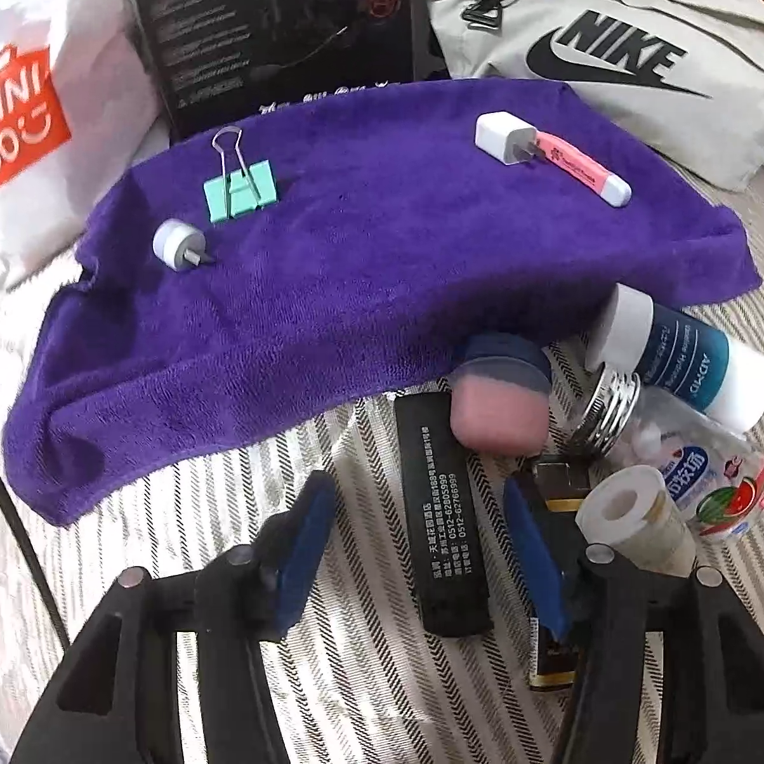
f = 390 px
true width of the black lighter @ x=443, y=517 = 1.9 centimeters
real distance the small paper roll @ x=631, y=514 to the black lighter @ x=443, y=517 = 5.1 centimeters
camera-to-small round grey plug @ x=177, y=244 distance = 15.6 centimeters
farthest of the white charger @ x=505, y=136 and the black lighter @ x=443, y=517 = The white charger
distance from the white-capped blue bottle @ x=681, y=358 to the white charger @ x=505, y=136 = 16.2 centimeters
